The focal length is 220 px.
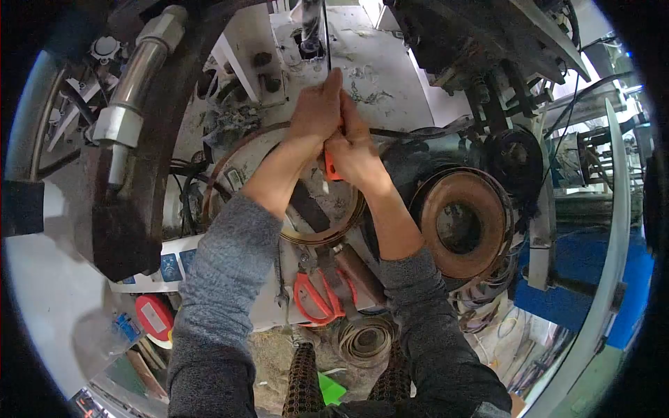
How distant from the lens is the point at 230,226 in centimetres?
18.6

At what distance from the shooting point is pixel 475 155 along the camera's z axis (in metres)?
0.355

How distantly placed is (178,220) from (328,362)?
100.4 cm

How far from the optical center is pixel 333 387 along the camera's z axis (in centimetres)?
80.5

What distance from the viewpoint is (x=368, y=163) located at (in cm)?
24.5

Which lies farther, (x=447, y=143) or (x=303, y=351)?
(x=303, y=351)

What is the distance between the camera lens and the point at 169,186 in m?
0.328

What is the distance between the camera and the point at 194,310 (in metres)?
0.149

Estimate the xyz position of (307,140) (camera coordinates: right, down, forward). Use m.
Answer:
(-0.028, -0.070, 0.225)

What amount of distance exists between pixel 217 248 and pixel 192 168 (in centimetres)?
20.9

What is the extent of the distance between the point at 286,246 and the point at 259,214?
0.167 metres

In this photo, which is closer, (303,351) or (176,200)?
(176,200)

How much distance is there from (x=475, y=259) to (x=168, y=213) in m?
0.565

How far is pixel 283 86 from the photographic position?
34.2 cm

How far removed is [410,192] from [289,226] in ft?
0.672

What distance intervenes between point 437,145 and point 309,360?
83.1 cm

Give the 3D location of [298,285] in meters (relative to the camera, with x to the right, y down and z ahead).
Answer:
(-0.059, 0.136, 0.348)

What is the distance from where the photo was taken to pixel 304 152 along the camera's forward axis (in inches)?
8.77

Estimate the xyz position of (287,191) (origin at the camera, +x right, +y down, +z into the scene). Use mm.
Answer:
(-47, -15, 219)

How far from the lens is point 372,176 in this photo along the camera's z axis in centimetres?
25.0
